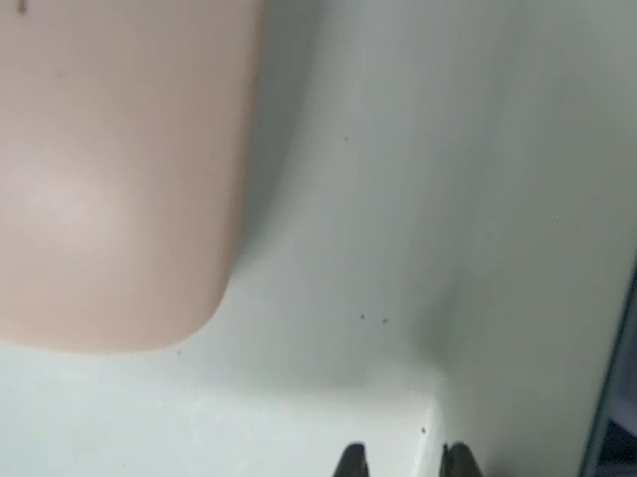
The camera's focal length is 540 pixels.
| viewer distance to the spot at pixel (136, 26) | 7.3cm |
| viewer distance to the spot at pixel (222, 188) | 8.3cm |
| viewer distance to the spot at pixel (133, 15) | 7.2cm |
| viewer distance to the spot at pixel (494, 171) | 9.9cm |
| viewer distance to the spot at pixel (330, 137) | 10.0cm |
